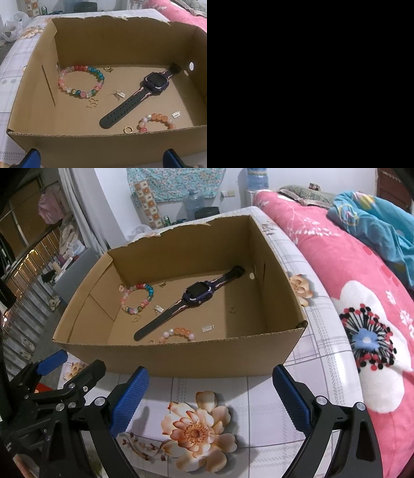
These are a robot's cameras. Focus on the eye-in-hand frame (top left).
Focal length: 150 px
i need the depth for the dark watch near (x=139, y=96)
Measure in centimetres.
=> 25.4 cm, roughly.
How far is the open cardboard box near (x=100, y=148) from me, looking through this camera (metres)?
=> About 0.109 m.
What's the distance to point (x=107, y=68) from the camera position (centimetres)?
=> Depth: 31.1 cm.
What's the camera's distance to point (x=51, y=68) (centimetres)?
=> Depth: 23.0 cm.
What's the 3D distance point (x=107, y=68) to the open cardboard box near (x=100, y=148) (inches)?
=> ~8.6 in
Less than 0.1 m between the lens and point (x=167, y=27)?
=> no
